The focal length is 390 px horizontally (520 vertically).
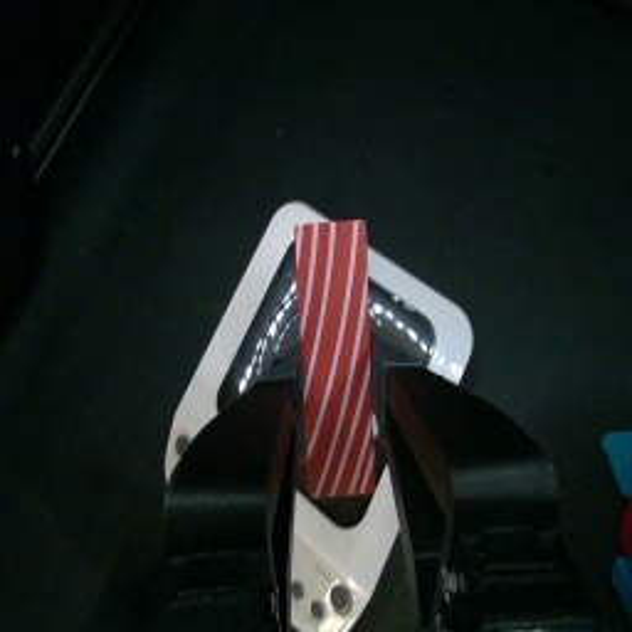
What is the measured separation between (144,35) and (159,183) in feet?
0.403

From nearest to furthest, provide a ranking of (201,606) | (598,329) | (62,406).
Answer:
(201,606) < (598,329) < (62,406)

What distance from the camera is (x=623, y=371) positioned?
0.234 meters

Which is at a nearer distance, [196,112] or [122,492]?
[122,492]

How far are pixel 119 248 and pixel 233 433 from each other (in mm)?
305

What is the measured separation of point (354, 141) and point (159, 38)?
0.221m

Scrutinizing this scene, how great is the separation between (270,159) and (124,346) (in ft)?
0.582

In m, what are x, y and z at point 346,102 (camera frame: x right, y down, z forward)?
(0.028, -0.145, 0.347)

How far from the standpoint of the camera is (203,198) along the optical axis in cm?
35.8

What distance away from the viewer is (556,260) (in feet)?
0.858

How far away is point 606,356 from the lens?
0.238 metres

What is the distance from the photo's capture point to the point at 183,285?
0.337 m

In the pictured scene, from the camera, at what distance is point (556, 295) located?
0.839 feet

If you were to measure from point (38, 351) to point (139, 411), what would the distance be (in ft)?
0.329

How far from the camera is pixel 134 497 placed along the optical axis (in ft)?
0.970

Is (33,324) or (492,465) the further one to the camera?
(33,324)

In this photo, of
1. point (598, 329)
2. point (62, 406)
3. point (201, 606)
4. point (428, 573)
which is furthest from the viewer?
point (62, 406)

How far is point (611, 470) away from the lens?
22.3 centimetres

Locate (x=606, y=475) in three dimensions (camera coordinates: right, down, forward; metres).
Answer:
(0.169, 0.069, 0.223)

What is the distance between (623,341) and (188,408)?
0.920 feet

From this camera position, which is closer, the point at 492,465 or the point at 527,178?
the point at 492,465

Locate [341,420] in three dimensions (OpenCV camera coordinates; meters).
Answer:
(0.009, 0.026, 0.131)

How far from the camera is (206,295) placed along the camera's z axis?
33.0 cm
